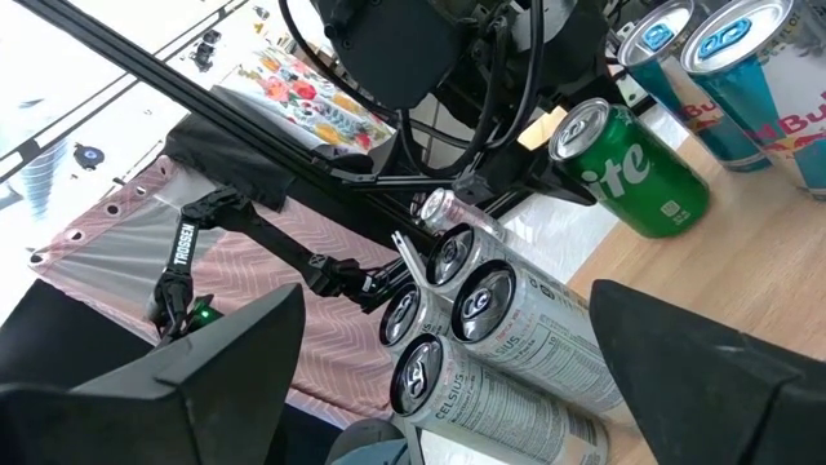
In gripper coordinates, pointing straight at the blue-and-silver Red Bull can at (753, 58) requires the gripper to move up.
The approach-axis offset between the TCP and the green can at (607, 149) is 19.5cm.
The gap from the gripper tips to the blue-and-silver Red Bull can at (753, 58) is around 21.3cm.
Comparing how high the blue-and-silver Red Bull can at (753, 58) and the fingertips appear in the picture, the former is higher.
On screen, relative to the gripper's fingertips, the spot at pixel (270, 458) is lower.
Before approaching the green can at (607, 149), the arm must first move 12.8cm right and 0.8cm up.
